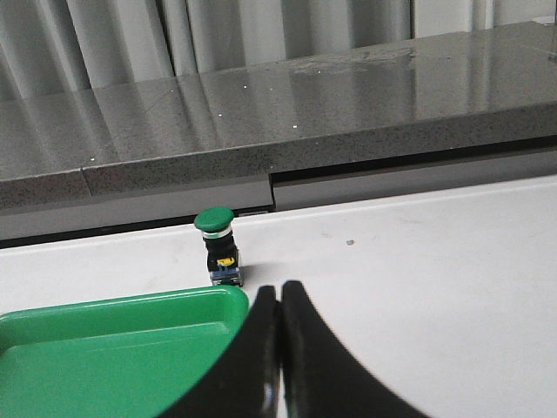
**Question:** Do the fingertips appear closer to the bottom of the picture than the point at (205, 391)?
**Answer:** No.

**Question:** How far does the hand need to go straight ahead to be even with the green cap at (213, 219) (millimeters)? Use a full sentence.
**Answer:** In the pointing direction, the distance still to close between the jaws and the green cap at (213, 219) is 274 mm.

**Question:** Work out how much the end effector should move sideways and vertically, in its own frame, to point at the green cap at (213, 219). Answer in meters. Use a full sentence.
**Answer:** The alignment correction needed for the green cap at (213, 219) in the tool frame is 0.064 m left and 0.090 m down.

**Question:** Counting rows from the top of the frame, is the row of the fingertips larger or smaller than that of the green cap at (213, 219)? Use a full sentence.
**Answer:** The row number is larger for the fingertips.

